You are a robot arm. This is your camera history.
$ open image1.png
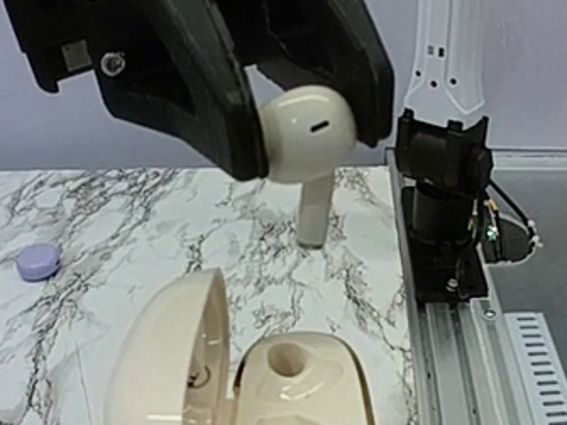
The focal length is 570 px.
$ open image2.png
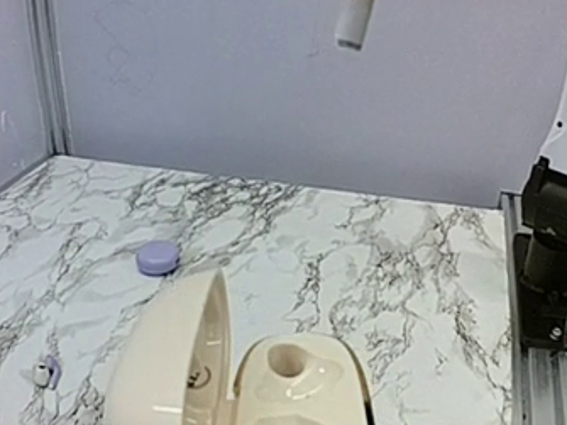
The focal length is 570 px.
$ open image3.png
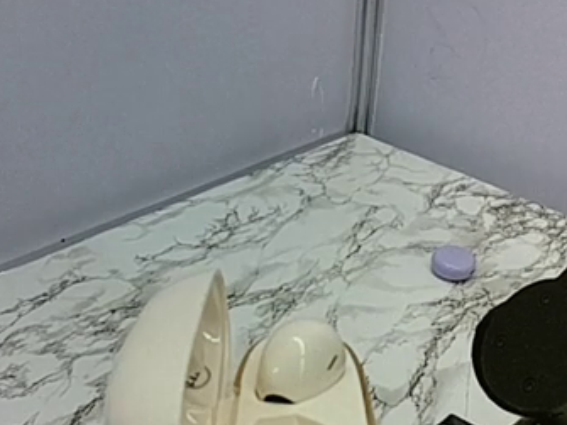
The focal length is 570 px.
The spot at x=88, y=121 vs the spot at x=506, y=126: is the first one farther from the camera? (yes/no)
No
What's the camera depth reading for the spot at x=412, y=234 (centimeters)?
66.9
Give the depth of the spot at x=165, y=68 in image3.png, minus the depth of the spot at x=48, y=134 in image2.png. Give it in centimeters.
-25.3
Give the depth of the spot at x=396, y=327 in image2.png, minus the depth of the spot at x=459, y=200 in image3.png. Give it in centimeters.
-21.3
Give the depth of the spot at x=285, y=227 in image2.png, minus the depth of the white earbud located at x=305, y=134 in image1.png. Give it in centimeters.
60.5
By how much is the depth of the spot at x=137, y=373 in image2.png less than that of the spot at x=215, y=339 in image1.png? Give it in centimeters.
2.1
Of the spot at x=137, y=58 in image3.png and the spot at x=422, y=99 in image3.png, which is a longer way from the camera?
spot at x=422, y=99 in image3.png
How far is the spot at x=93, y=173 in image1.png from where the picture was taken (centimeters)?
76.5
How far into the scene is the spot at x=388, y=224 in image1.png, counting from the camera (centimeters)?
61.2
